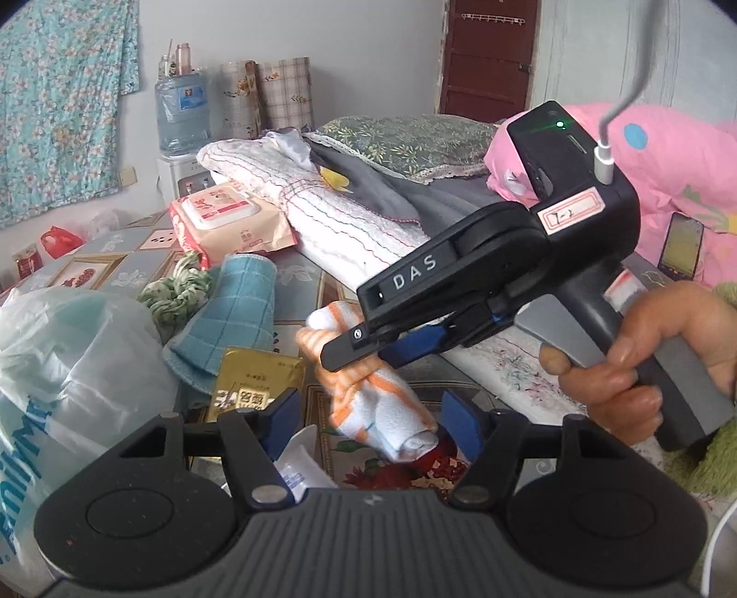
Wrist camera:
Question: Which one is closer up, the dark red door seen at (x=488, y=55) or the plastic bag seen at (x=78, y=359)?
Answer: It looks like the plastic bag is nearer.

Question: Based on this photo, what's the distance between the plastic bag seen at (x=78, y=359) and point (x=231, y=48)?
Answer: About 1.876 m, straight-line.

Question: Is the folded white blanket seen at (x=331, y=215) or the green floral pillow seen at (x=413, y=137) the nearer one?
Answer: Going with the folded white blanket.

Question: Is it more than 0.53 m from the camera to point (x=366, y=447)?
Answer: no

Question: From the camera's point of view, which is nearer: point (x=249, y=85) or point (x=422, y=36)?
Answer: Point (x=249, y=85) is nearer.

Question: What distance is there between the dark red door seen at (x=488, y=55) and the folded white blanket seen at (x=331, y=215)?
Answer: I get 2.657 m.

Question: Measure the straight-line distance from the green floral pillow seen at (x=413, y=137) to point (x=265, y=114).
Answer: The distance is about 1.377 m.

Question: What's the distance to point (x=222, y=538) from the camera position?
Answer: Roughly 0.046 m.

